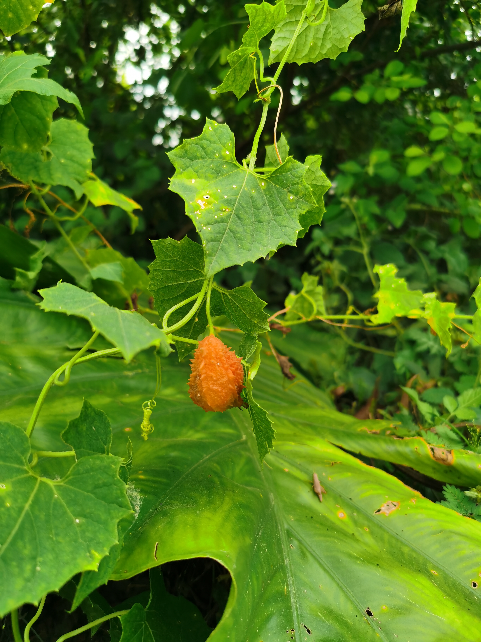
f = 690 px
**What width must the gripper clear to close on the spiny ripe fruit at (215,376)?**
3.5 centimeters

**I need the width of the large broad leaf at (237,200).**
9.5 centimeters

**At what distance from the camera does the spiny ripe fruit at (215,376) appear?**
43.1 centimeters

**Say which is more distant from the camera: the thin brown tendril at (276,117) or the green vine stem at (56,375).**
the thin brown tendril

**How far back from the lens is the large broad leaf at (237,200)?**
42.7 centimeters

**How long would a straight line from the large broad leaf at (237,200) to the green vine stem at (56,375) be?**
15.2 centimeters

